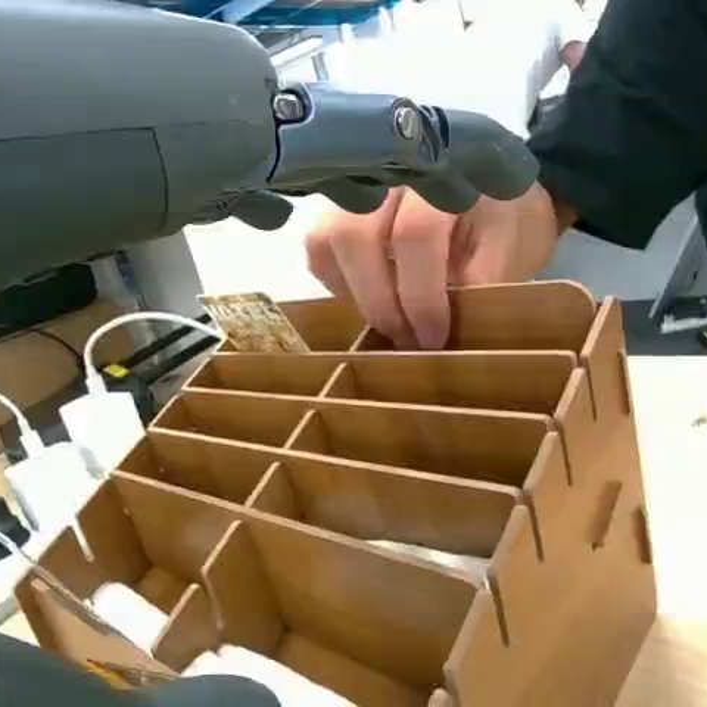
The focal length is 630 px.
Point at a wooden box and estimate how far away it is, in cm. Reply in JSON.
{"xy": [455, 449], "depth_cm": 22.0}
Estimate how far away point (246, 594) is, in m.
0.236
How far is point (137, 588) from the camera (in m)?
0.296
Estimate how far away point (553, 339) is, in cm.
23.0
